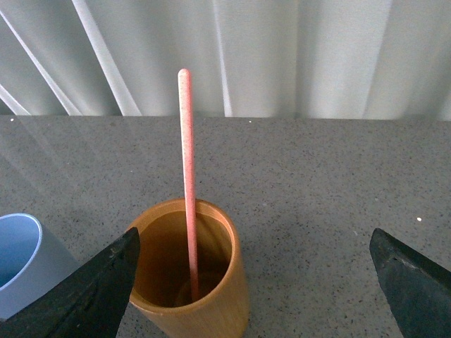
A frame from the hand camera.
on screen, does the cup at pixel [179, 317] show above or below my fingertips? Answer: Below.
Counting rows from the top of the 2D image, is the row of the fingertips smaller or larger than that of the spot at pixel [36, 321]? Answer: Smaller.
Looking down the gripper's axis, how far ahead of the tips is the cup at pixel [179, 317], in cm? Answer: 1.9
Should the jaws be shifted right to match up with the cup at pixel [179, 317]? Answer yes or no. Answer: No.
